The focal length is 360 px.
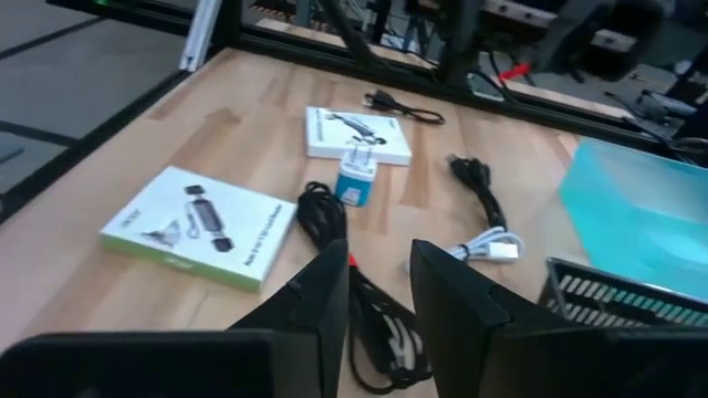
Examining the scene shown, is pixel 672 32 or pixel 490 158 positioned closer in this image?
pixel 672 32

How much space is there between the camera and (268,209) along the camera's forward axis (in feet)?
0.981

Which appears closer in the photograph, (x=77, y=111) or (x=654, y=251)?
(x=654, y=251)

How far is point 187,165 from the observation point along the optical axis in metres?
0.341

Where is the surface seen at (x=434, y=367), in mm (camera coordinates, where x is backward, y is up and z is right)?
(-88, -41, 20)

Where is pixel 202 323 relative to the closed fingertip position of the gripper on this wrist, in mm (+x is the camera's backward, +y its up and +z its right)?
(-121, -61, -106)

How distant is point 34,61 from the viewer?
2083 millimetres

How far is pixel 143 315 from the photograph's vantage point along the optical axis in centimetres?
22.6

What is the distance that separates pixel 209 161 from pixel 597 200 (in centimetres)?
38.4

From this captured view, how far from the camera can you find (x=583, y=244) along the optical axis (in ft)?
1.213

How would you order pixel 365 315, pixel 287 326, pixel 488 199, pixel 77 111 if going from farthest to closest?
1. pixel 77 111
2. pixel 488 199
3. pixel 365 315
4. pixel 287 326

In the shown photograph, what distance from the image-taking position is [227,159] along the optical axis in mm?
359

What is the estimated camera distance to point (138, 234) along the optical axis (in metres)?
0.252

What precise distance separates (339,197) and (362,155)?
47 millimetres

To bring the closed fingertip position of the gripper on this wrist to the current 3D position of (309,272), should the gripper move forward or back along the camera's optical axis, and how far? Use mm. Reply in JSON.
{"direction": "back", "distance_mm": 26}

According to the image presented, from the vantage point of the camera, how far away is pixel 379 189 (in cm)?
37.3

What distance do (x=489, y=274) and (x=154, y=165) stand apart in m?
0.315

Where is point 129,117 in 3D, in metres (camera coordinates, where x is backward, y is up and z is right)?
(-0.378, 0.084, -0.234)

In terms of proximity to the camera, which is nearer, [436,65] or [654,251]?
[654,251]

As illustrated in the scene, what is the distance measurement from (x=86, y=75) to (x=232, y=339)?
2665 mm

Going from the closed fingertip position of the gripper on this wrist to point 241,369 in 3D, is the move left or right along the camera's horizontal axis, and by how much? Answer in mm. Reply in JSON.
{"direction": "left", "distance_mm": 21}

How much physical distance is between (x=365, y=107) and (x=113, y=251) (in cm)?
35.3

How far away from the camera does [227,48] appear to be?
0.566 metres

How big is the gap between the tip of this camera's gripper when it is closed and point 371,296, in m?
0.142

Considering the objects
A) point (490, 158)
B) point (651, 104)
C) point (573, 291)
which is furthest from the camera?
point (651, 104)

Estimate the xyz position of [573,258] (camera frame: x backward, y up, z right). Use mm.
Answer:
(-353, -59, 216)

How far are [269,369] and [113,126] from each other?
0.408m
